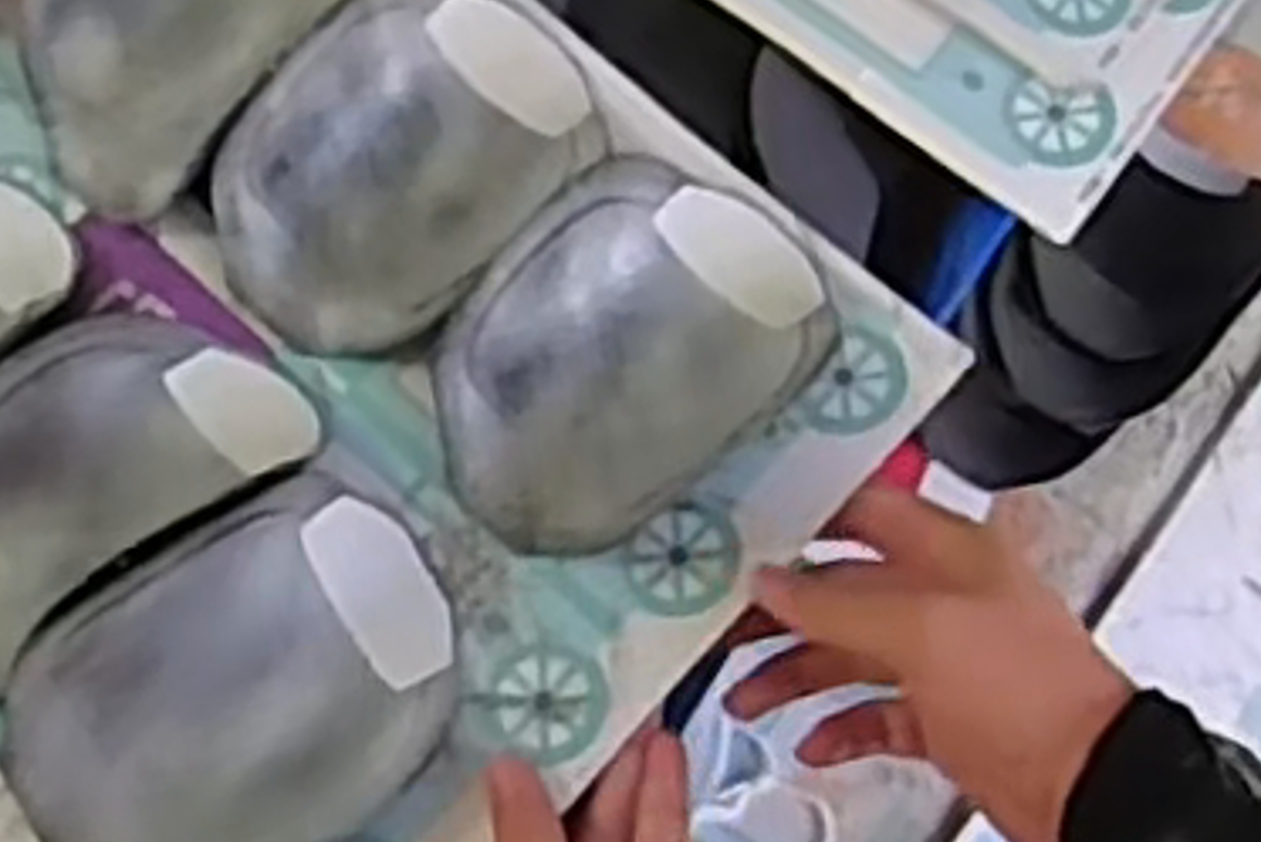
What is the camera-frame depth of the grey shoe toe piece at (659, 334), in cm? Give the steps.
Opposite edges: (460, 506), (769, 213)
True size across the line of sight ~ 14.1 cm
Size in pixels = sqrt((769 - 460)**2 + (506 - 213)**2) = 426 px
Focal length ~ 1990 px
Distance from the camera = focal length * true size / size in pixels = 1990 * 14.1 / 426 = 65.9 cm
